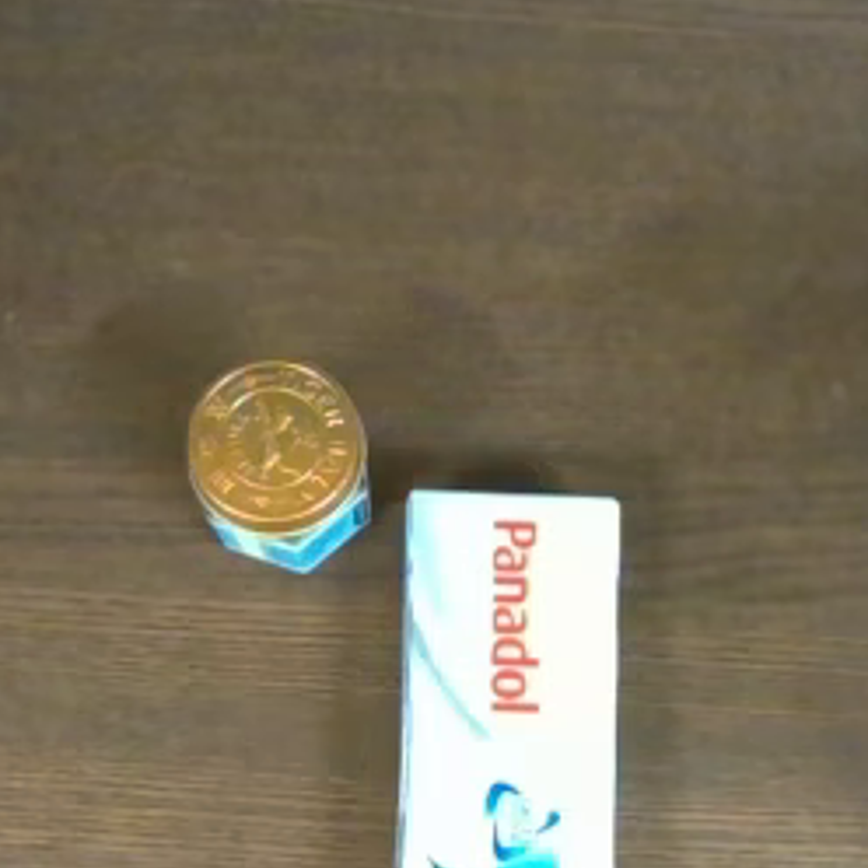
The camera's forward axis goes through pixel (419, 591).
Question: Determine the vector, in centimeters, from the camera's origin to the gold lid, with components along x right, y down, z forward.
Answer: [-3.1, -3.5, 25.2]

